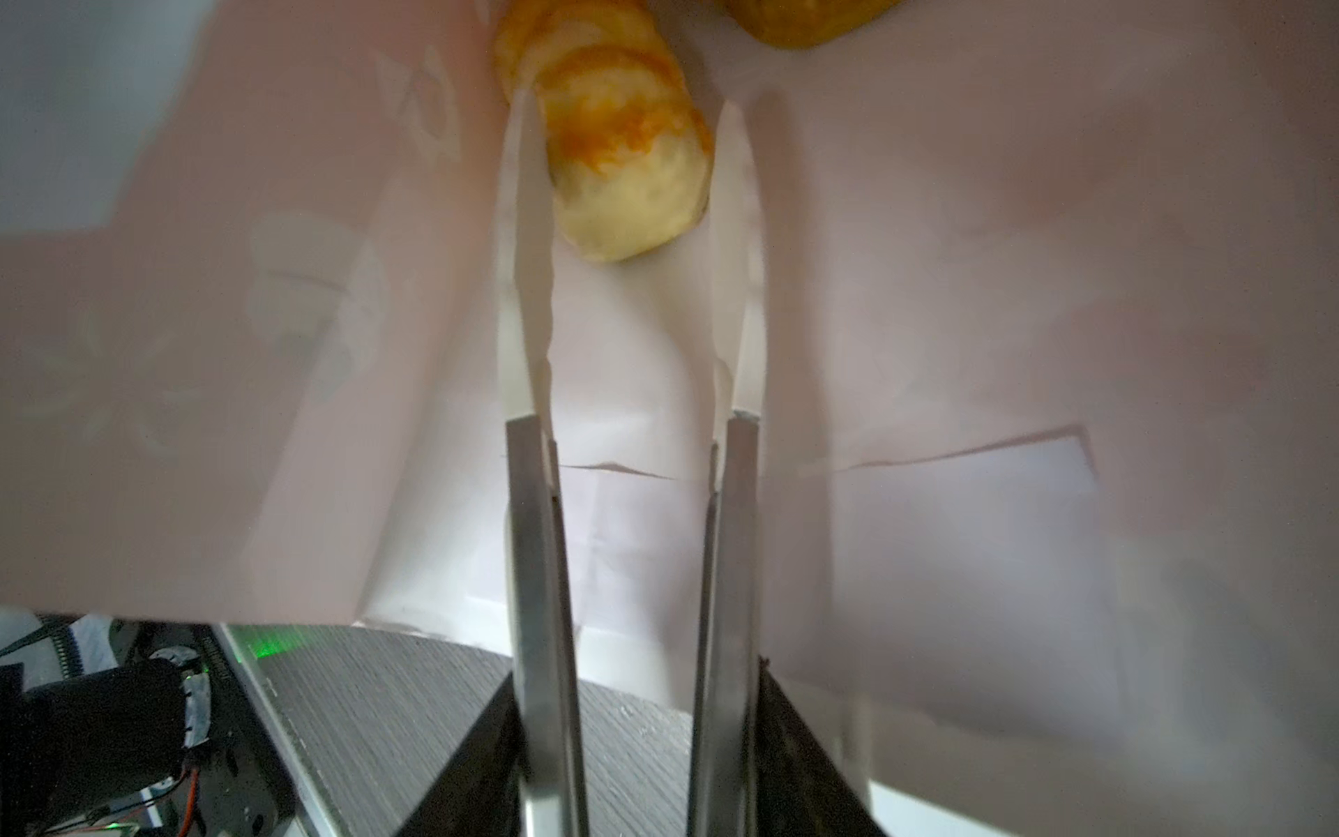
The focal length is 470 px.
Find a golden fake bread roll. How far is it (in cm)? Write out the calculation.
Position in the image: (623, 167)
Opposite edges: (545, 146), (689, 90)
Size in pixels = √((689 − 545)² + (146 − 90)²) = 155 px
Actual size ≈ 4.8 cm
Distance from the camera = focal length × actual size / size in pixels = 470 × 4.8 / 155 = 14.6 cm
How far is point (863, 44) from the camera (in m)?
0.152
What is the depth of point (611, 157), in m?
0.140
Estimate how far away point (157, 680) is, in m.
0.260
